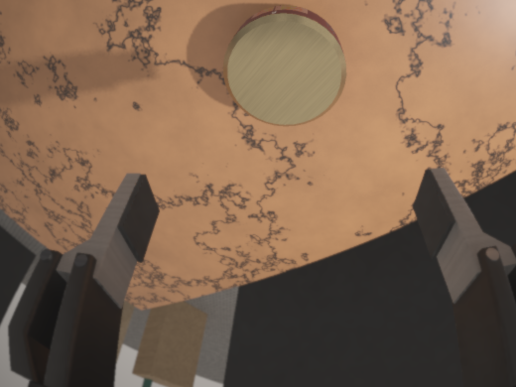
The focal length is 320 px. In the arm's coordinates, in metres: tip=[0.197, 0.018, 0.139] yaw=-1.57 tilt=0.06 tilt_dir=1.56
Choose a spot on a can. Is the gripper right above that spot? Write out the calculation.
Can: pixel (285, 66)
Spot straight below the gripper: (294, 72)
Gap right in the picture ≈ -0.006 m
Gap up in the picture ≈ 0.004 m
Picture right, in the arm's axes = (cos(yaw), sin(yaw)) = (cos(-1.57), sin(-1.57)) = (0.001, -1.000)
Picture up, in the arm's axes = (-sin(yaw), cos(yaw)) = (1.000, 0.001)
Move = gap right · picture right + gap up · picture up = -0.006 · (0.001, -1.000) + 0.004 · (1.000, 0.001) = (0.004, 0.006) m
New position = tip + move = (0.197, 0.018) + (0.004, 0.006) = (0.201, 0.024) m
Length of the move = √(0.004² + 0.006²) = 0.007 m
Lined up (within 0.02 m)? 0.007 < 0.02, so yes
